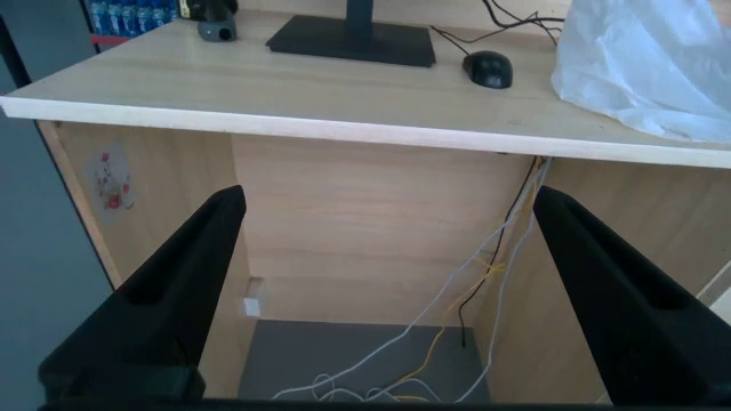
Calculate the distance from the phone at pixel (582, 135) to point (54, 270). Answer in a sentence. I can't spot any phone.
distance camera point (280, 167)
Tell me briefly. Roughly 33.3 inches.
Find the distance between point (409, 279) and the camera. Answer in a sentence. It's 42.3 inches away.
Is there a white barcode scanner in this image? no
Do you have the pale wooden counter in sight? yes
